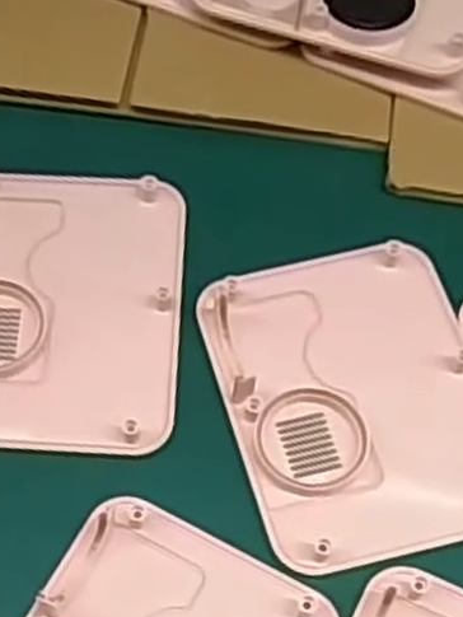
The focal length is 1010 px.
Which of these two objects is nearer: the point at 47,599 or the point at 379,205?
the point at 47,599

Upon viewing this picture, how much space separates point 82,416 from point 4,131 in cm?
13.4

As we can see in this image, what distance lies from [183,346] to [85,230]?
0.069 m

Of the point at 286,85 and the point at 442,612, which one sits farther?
the point at 286,85

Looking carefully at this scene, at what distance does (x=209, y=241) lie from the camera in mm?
425

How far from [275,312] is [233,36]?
0.143 metres

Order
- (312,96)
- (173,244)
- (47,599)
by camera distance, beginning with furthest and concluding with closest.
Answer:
1. (312,96)
2. (173,244)
3. (47,599)

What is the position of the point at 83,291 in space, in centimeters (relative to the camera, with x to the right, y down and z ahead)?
(-5.9, -0.7, 40.6)

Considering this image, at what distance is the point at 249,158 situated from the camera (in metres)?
0.452

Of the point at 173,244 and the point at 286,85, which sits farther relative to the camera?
the point at 286,85

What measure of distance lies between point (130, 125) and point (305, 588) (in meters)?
0.218

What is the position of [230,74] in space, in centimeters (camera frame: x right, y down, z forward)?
(-0.2, -10.1, 47.1)

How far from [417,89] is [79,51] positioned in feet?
0.486

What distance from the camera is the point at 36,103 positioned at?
0.447m

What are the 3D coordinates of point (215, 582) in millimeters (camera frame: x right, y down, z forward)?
(-5, 95, 346)

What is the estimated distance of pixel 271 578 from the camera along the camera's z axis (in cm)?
34.6

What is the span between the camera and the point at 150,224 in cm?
42.7

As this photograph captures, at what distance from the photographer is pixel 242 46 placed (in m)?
0.478

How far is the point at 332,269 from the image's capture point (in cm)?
42.0

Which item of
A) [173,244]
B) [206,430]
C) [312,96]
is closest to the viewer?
[206,430]

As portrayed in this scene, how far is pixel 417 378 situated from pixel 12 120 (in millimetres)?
200

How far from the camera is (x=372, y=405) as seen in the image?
39.0 cm

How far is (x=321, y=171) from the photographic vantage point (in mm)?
451
